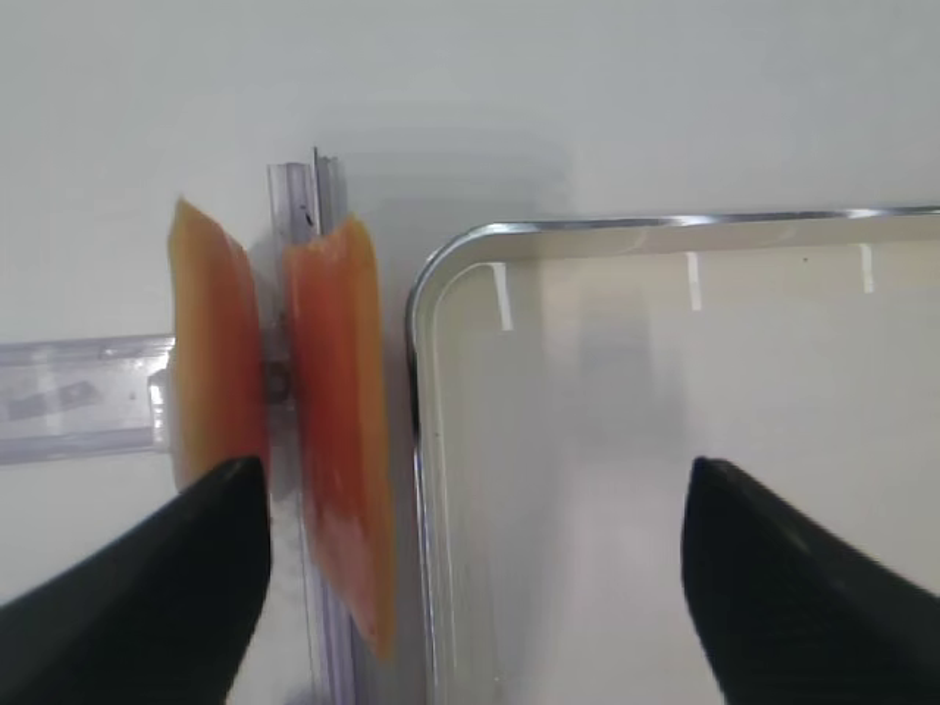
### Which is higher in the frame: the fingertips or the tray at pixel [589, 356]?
The tray at pixel [589, 356].

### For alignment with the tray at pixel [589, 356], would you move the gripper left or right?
Right.

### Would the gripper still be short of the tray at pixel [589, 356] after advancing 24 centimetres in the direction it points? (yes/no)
No.

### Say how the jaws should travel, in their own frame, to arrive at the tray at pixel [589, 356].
4.1 centimetres to the right, then 3.2 centimetres down, then 12.4 centimetres forward.

